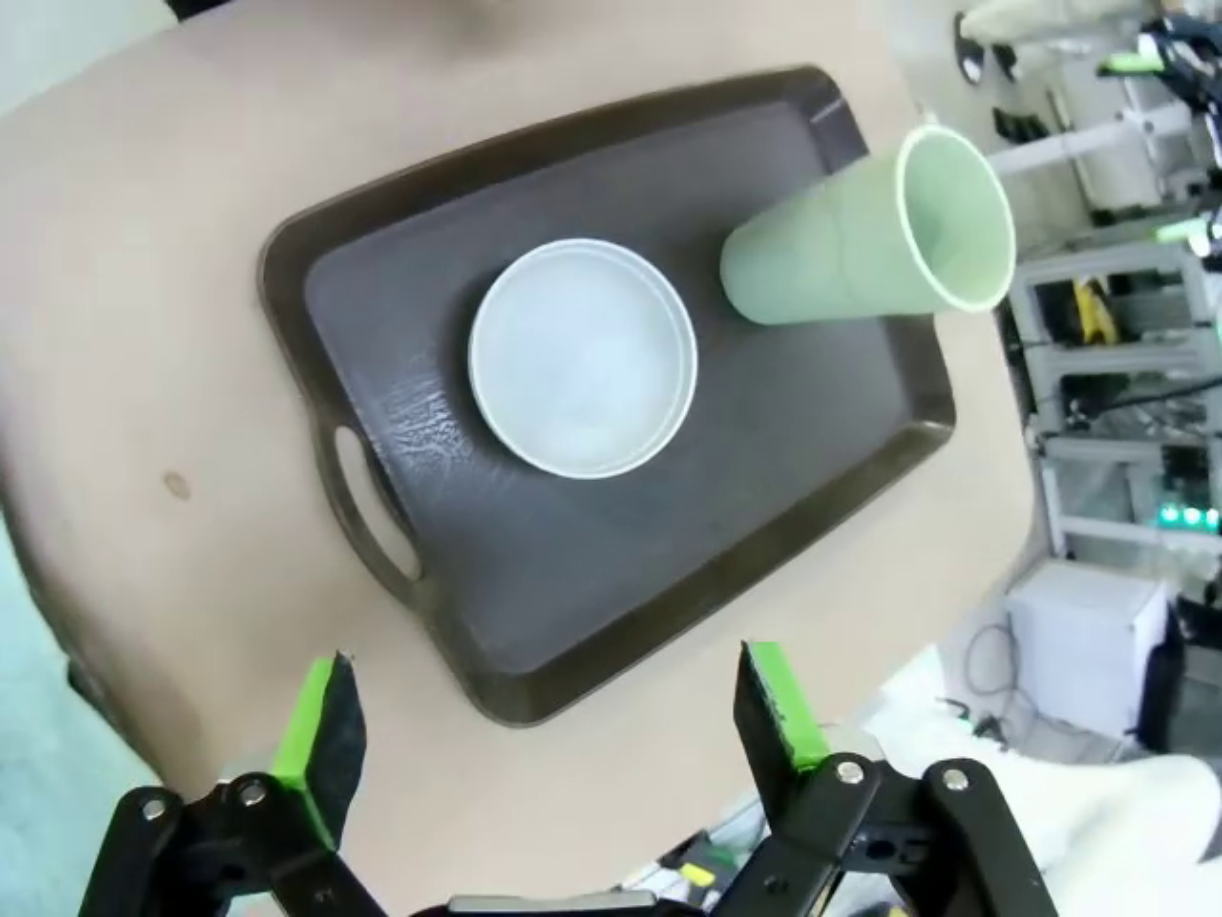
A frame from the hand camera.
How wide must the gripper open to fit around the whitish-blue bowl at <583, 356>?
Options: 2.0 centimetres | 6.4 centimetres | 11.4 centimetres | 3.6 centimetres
11.4 centimetres
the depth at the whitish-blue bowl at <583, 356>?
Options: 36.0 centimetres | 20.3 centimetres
36.0 centimetres
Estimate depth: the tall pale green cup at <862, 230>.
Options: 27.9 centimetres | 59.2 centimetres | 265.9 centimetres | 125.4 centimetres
27.9 centimetres
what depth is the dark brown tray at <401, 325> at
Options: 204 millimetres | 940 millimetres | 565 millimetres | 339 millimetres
339 millimetres
